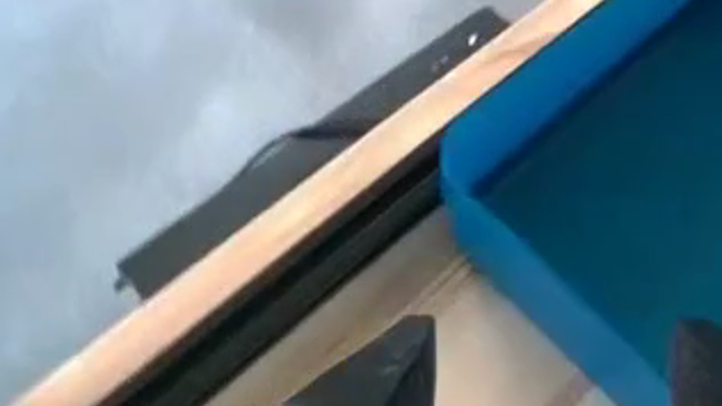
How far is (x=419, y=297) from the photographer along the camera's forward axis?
289mm

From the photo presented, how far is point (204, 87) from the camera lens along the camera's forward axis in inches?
52.97

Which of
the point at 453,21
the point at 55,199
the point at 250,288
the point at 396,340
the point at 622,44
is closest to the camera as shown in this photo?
the point at 396,340

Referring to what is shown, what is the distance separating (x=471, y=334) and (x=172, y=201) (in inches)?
40.64

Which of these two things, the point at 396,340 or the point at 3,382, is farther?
the point at 3,382

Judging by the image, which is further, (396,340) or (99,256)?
(99,256)

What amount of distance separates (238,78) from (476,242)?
1.129 meters

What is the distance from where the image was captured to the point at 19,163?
51.12 inches

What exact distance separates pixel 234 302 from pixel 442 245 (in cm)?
8.2

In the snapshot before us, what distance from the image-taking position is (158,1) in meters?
1.430

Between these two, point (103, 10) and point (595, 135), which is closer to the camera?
point (595, 135)

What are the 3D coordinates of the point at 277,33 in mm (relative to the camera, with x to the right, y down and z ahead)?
(-142, -305, 1388)

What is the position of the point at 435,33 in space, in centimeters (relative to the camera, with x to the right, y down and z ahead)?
(14.0, -31.3, 137.1)

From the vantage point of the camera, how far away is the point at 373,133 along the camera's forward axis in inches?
12.35

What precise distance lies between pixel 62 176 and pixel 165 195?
16.5 cm

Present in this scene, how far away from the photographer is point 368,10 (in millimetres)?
1404

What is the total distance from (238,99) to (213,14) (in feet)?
0.618

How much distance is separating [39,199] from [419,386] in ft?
4.205

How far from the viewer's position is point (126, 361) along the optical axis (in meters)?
0.274

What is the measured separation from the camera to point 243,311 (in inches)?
10.93

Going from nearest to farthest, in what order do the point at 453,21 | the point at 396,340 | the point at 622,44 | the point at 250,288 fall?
the point at 396,340, the point at 250,288, the point at 622,44, the point at 453,21

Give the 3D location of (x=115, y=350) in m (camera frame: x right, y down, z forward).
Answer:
(-0.085, 0.053, 0.281)

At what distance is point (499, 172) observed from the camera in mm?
303
